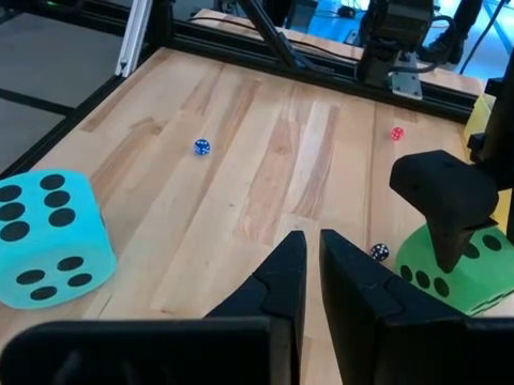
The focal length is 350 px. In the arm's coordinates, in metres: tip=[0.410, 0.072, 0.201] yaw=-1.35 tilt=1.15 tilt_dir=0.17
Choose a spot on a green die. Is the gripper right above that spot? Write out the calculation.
Green die: pixel (486, 277)
Where the gripper would land: below the picture
Gap right in the picture ≈ 0.166 m
Gap up in the picture ≈ 0.081 m
Picture right, in the arm's axes = (cos(yaw), sin(yaw)) = (cos(-1.35), sin(-1.35)) = (0.219, -0.976)
Picture up, in the arm's axes = (-sin(yaw), cos(yaw)) = (0.976, 0.219)
Move = gap right × picture right + gap up × picture up = 0.166 × (0.219, -0.976) + 0.081 × (0.976, 0.219) = (0.115, -0.144) m
Target = tip + move = (0.410, 0.072) + (0.115, -0.144) = (0.525, -0.072) m
Length of the move = √(0.115² + (-0.144)²) = 0.184 m
Lined up (within 0.02 m)? 0.184 ≥ 0.02, so no
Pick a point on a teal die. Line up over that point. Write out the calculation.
Teal die: pixel (39, 240)
Where the gripper would land: below the picture
Gap right in the picture ≈ -0.167 m
Gap up in the picture ≈ 0.078 m
Picture right, in the arm's axes = (cos(yaw), sin(yaw)) = (cos(-1.35), sin(-1.35)) = (0.219, -0.976)
Picture up, in the arm's axes = (-sin(yaw), cos(yaw)) = (0.976, 0.219)
Move = gap right × picture right + gap up × picture up = -0.167 × (0.219, -0.976) + 0.078 × (0.976, 0.219) = (0.040, 0.180) m
Target = tip + move = (0.410, 0.072) + (0.040, 0.180) = (0.450, 0.252) m
Length of the move = √(0.040² + 0.180²) = 0.184 m
Lined up before moving (within 0.02 m)? 0.184 ≥ 0.02, so no
